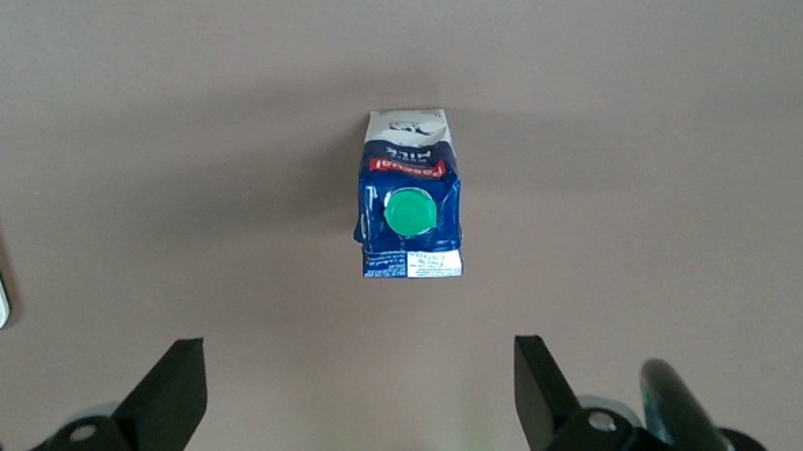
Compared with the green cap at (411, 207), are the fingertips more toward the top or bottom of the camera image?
bottom
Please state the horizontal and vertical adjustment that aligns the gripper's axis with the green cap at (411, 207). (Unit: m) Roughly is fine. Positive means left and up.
(-0.02, 0.00)
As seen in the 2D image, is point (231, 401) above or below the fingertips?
below
